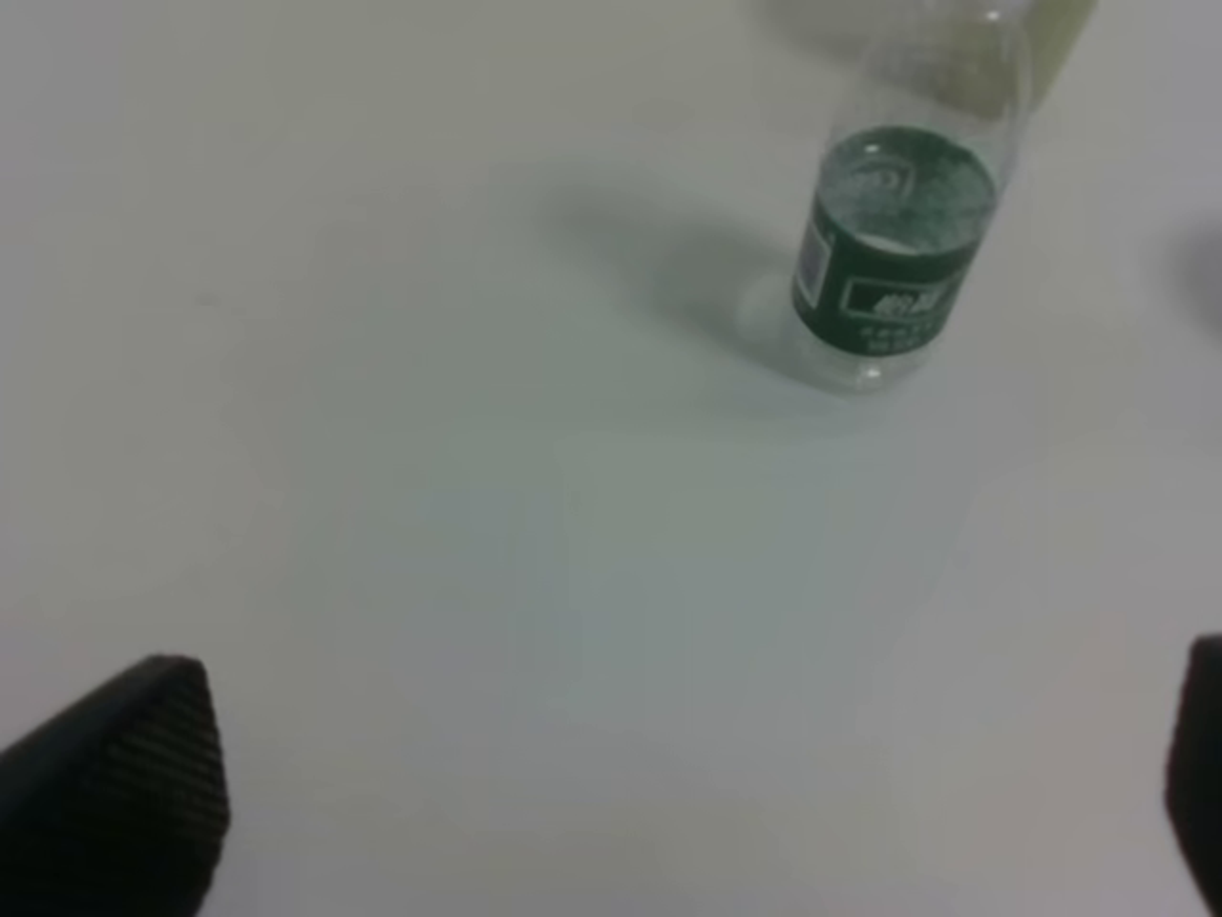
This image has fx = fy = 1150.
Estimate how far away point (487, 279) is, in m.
0.424
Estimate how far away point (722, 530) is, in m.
0.365
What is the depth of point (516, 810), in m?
0.306
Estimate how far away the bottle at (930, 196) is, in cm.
32.9
